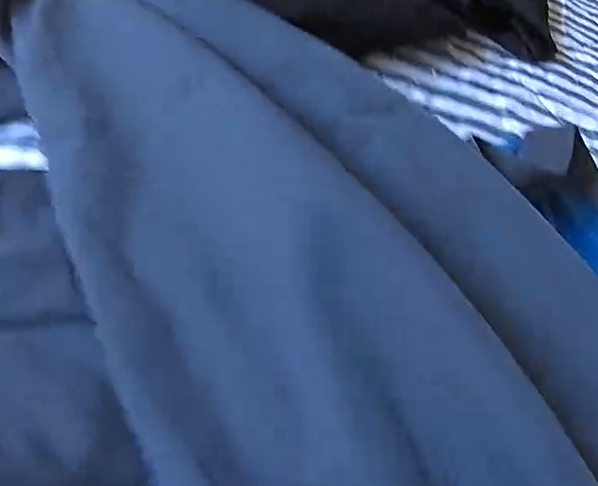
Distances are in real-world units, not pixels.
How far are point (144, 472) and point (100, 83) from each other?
14.0 cm

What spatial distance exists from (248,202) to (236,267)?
0.065 feet

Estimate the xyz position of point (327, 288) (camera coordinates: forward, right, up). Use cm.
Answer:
(14.3, 0.7, -1.2)

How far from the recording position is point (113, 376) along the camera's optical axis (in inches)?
5.70

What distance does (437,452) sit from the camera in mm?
124

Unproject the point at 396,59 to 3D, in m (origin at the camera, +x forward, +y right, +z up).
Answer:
(0.316, 0.055, 0.113)

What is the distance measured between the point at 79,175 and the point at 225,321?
2.97 inches

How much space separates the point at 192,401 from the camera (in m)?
0.139

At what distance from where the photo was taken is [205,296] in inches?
5.96

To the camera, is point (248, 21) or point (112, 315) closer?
point (112, 315)

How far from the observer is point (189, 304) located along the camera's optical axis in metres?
0.151

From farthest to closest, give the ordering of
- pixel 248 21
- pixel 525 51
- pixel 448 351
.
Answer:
1. pixel 525 51
2. pixel 248 21
3. pixel 448 351

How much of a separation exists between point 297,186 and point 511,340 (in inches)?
3.02

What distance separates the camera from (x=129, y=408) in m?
0.140

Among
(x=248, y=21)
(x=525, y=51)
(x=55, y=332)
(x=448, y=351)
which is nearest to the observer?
(x=448, y=351)

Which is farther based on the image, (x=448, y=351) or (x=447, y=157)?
(x=447, y=157)

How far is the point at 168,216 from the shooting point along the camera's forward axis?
0.542 ft

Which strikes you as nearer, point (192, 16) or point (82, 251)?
point (82, 251)

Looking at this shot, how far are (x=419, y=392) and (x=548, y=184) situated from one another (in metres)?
0.151

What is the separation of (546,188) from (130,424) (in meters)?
0.201

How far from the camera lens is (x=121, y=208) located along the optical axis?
16.9 cm

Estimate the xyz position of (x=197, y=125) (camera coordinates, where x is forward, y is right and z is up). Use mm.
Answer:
(176, -33, 39)

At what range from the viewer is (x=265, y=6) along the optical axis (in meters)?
0.266
